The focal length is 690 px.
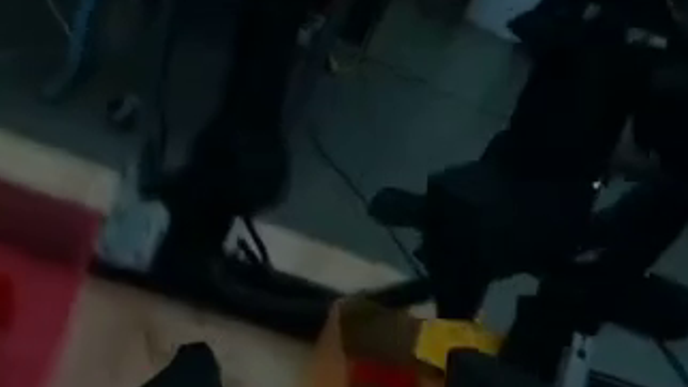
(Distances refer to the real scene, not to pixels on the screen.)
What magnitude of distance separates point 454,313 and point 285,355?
236mm

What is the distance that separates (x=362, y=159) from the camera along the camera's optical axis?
326.3 centimetres

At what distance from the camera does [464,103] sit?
4688mm

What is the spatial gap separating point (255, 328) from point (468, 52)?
4.436m

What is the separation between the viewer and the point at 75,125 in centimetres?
255.2

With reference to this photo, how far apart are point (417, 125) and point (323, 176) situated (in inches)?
48.56

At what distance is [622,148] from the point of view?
0.388m

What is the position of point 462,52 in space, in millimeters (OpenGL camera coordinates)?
(783, 934, -4858)

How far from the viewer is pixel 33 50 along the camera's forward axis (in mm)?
2940

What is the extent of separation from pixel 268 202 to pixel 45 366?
234 mm

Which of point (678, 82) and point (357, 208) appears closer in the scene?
point (678, 82)

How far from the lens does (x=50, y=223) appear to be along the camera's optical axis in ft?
1.858

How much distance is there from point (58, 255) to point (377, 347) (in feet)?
0.973

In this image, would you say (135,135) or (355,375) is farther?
(135,135)

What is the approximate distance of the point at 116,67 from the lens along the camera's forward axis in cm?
313.3

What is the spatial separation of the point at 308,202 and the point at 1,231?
2139 millimetres

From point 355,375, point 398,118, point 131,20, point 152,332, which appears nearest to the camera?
point 152,332

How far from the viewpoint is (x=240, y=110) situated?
56.3 cm

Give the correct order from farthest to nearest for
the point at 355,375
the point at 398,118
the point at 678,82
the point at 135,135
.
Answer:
the point at 398,118, the point at 135,135, the point at 355,375, the point at 678,82

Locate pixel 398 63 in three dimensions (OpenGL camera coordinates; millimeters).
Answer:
(342, 834, -4650)

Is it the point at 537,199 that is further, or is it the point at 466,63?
the point at 466,63

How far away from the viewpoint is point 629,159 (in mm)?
386

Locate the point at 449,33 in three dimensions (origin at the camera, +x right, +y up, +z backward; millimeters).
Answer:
(698, 1066, -4873)
